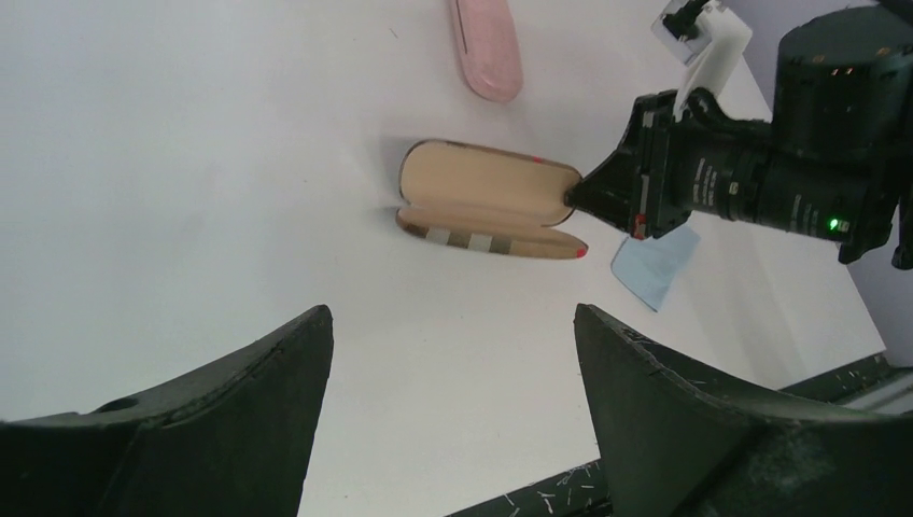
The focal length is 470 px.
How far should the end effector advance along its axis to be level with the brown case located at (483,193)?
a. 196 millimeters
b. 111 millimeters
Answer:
a
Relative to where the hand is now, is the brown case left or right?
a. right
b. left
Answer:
a
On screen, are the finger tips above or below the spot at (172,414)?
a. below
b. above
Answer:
b
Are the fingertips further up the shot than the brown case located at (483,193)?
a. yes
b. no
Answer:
b
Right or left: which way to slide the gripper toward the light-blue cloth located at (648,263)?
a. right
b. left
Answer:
a
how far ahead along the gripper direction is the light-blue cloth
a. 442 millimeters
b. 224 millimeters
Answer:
b
